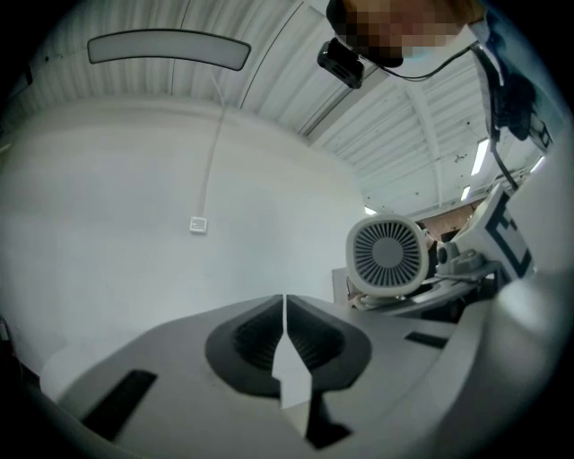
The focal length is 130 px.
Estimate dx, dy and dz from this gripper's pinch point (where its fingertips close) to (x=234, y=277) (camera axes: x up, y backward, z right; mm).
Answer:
(-214, -600, -303)

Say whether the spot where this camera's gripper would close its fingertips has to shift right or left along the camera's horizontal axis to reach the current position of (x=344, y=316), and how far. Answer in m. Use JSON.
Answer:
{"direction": "right", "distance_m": 0.026}

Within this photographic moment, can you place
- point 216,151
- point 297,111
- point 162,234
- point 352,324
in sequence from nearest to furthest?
point 352,324
point 162,234
point 216,151
point 297,111

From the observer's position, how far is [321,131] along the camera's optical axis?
127.8cm

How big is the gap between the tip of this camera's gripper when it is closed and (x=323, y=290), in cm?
104.3

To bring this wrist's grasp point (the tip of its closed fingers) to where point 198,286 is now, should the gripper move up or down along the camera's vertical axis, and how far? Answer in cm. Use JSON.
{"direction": "down", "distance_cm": 24.0}

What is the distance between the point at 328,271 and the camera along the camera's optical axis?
109.7 centimetres

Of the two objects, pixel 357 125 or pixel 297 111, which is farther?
pixel 357 125

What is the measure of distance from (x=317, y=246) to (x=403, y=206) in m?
4.65

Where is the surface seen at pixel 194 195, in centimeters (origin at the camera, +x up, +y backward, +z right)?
(20.2, -69.2, -54.6)

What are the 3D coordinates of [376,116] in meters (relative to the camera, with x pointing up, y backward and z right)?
(1.314, -1.110, 1.023)

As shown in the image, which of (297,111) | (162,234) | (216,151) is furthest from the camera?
(297,111)

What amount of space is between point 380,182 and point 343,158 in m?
1.27

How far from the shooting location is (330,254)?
1.16m

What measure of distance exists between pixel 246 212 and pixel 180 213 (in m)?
0.39

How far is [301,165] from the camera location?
1.26 m

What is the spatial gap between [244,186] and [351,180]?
1.58 m

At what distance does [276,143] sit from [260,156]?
0.28m

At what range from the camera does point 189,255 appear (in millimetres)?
614

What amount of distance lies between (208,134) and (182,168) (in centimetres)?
37.0

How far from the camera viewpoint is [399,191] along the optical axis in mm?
2806

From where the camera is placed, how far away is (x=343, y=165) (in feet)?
5.94

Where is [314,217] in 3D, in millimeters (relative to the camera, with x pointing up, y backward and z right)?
(111, -1163, 237)

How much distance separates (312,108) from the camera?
3.596ft

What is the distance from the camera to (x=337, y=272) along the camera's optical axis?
1.06 metres

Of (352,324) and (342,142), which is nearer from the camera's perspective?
(352,324)

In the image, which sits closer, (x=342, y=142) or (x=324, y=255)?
(x=324, y=255)
